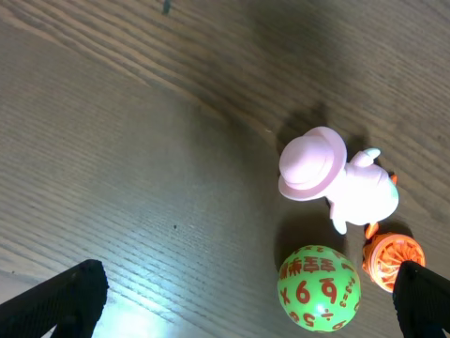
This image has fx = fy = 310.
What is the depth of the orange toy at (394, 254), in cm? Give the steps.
Real size: about 5.2 cm
Endpoints: (369, 275), (414, 239)
Apparent size = sqrt((414 - 369)^2 + (275 - 239)^2) = 58 px
Distance from the camera = focal length * real size / apparent size = 310 * 5.2 / 58 = 27.8 cm
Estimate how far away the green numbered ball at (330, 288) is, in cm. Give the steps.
Real size: about 6.3 cm
Endpoints: (277, 288), (360, 288)
Apparent size = 360 - 277 = 83 px
Distance from the camera = focal length * real size / apparent size = 310 * 6.3 / 83 = 23.5 cm
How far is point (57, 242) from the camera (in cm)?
25.4
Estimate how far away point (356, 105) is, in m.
0.295
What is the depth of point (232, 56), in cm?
28.0
